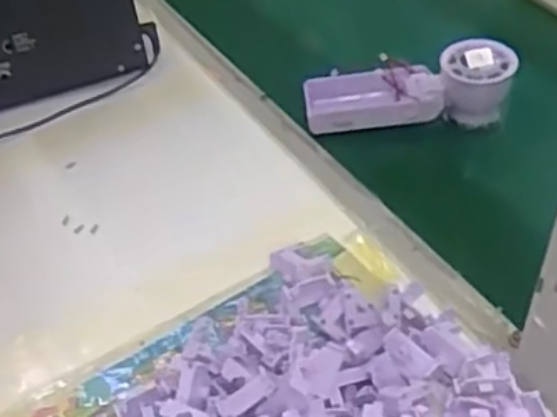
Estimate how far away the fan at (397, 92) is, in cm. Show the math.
Edge pixels: (303, 91), (513, 82)
True size ~ 17.8 cm
Apparent size = sqrt((513 - 303)**2 + (91 - 82)**2) = 210 px
Focal length ~ 850 px
Depth = focal length * true size / apparent size = 850 * 17.8 / 210 = 72.0 cm
